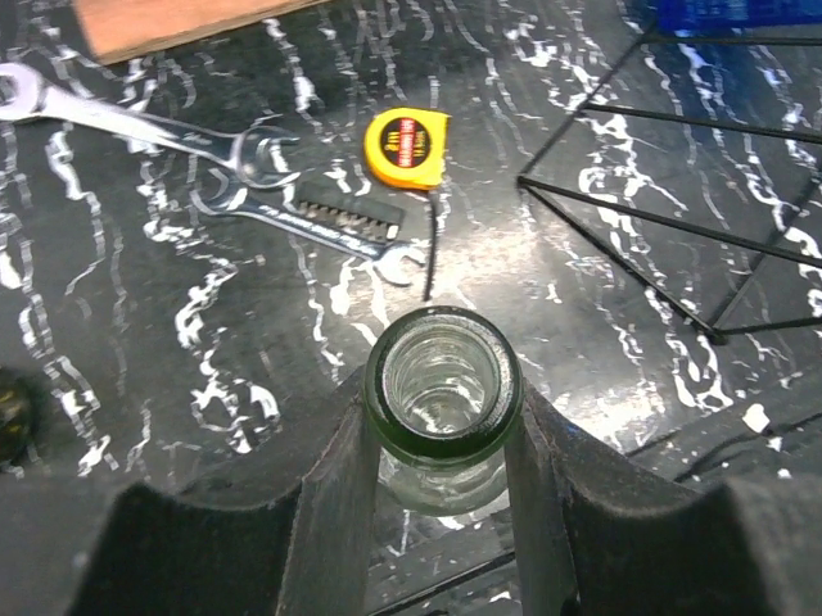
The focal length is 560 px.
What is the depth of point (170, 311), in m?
0.388
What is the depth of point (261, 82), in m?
0.418
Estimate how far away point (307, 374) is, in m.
0.395
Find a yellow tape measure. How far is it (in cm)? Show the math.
Position in the image: (406, 131)
Opposite edges: (364, 143), (443, 152)
Apparent span = √((443 − 364)² + (152 − 143)²) = 80 px
True span ≈ 5.8 cm
Distance = focal length × true span / apparent span = 560 × 5.8 / 80 = 40.6 cm
